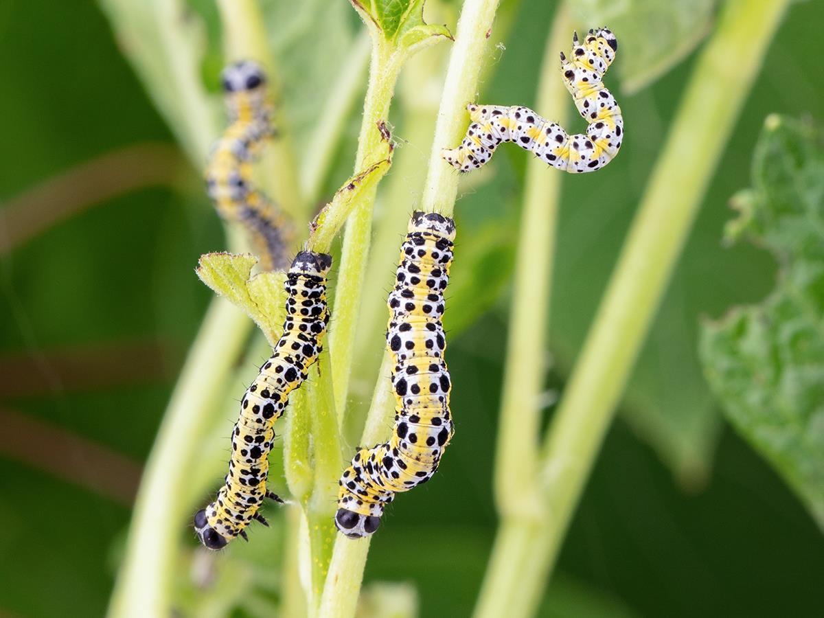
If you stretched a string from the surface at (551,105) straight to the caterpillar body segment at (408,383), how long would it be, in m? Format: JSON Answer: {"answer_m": 0.042}
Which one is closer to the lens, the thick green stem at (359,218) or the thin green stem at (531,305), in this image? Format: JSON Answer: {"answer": "thick green stem"}
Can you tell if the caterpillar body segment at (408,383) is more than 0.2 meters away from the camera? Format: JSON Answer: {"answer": false}
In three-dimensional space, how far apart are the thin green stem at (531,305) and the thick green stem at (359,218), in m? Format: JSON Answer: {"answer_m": 0.045}
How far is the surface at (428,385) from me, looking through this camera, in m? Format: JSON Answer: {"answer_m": 0.112}
